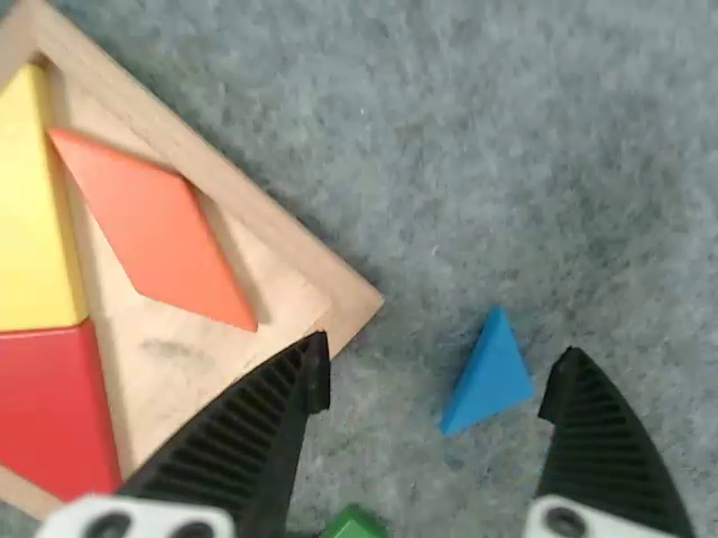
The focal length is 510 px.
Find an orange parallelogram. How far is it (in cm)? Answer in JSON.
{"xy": [158, 230], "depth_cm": 14.8}
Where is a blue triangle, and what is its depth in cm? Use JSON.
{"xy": [488, 376], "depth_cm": 17.1}
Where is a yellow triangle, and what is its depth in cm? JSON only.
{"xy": [28, 214], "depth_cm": 13.9}
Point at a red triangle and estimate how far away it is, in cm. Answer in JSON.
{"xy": [51, 416], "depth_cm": 15.3}
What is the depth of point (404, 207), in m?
0.164
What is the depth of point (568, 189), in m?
0.173
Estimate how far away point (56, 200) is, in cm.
14.0
